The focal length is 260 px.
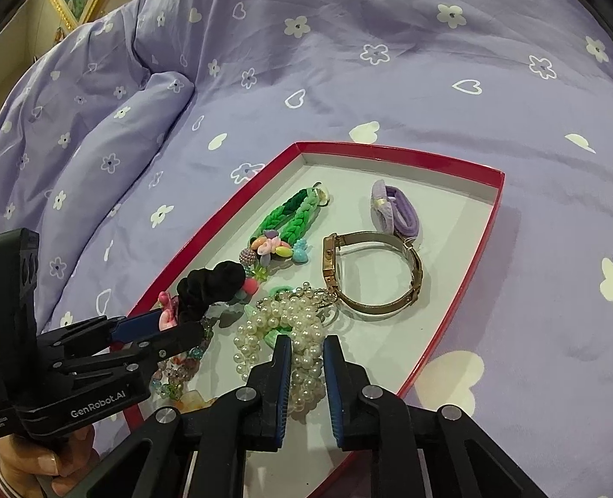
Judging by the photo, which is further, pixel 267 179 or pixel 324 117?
pixel 324 117

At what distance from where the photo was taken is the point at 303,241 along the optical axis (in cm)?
19.8

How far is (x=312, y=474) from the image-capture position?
9.3cm

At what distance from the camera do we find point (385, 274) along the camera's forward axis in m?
0.157

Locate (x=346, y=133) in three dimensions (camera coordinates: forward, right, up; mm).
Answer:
(284, 47, 135)

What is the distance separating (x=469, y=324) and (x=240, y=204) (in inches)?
8.60

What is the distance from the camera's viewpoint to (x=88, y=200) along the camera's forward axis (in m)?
0.405

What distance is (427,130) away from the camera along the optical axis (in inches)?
8.91

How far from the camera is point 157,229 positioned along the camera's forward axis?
0.313m

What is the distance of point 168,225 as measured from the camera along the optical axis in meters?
0.305

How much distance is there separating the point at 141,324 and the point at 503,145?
1.119 feet

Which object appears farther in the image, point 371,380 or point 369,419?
point 371,380

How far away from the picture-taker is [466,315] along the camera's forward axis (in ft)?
0.390

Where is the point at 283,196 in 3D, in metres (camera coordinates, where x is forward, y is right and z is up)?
(0.257, -0.023, 0.052)

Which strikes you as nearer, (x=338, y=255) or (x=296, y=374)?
(x=296, y=374)

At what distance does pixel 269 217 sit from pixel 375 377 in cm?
15.7

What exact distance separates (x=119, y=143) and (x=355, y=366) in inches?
24.24
